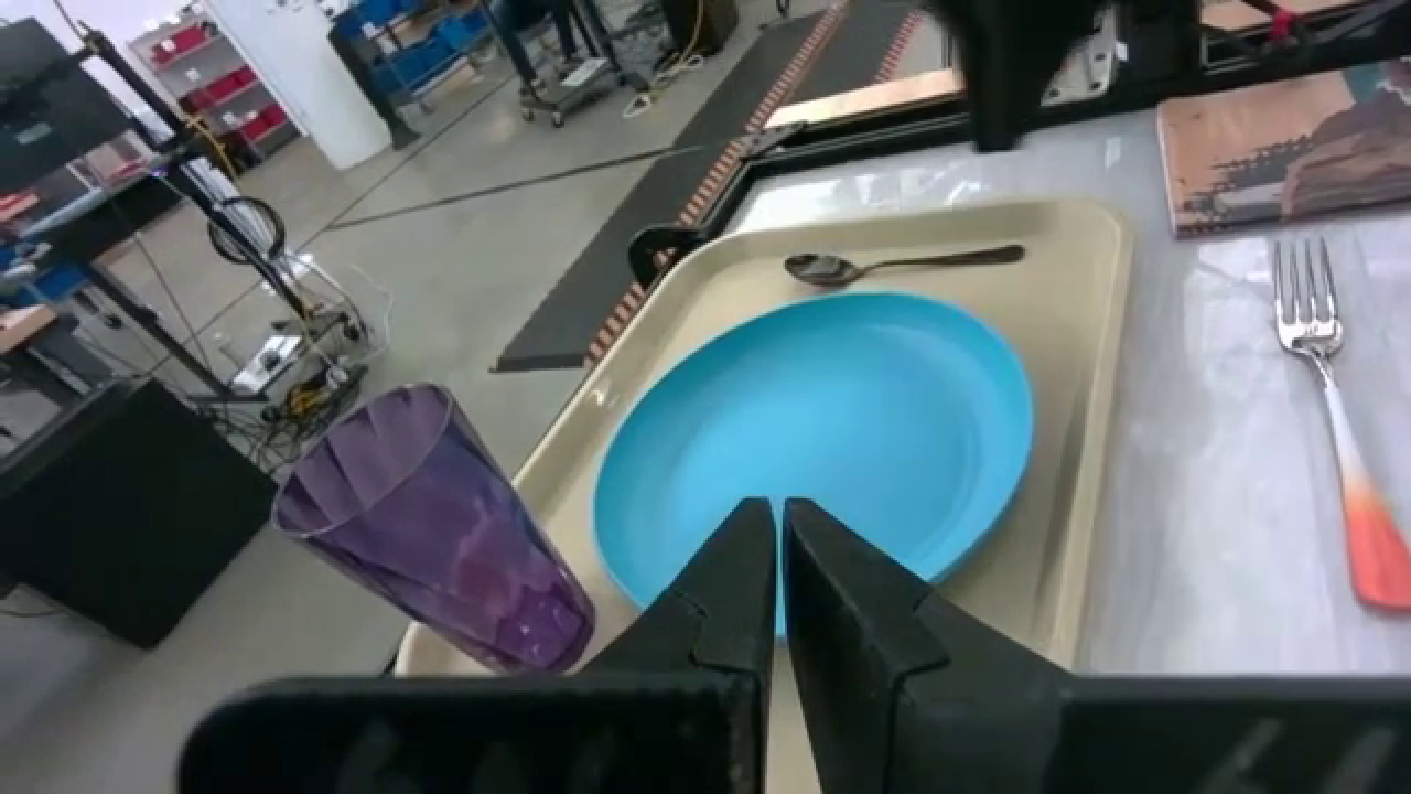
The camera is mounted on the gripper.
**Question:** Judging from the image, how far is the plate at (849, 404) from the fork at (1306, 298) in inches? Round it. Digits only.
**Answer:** 10

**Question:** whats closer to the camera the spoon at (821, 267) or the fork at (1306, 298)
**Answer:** fork

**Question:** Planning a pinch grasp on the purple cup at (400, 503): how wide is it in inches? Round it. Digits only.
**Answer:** 3

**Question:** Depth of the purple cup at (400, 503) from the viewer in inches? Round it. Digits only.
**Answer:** 12

